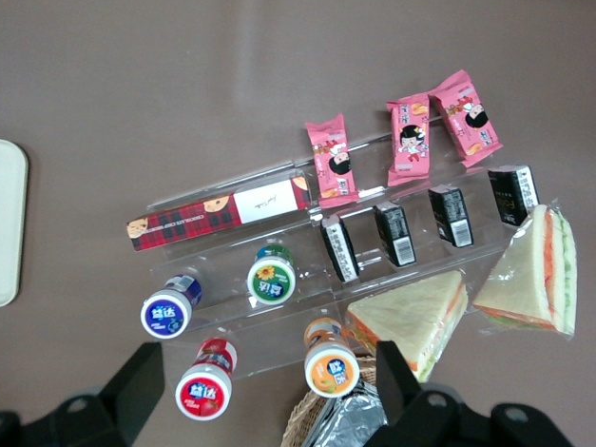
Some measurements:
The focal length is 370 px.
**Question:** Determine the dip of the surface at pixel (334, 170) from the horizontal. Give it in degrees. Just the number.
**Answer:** 1

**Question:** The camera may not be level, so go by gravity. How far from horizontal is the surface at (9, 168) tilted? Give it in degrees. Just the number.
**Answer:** 1

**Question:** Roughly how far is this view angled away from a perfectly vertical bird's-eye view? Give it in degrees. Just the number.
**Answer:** 9

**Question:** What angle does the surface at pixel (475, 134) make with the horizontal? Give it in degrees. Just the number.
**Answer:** 2

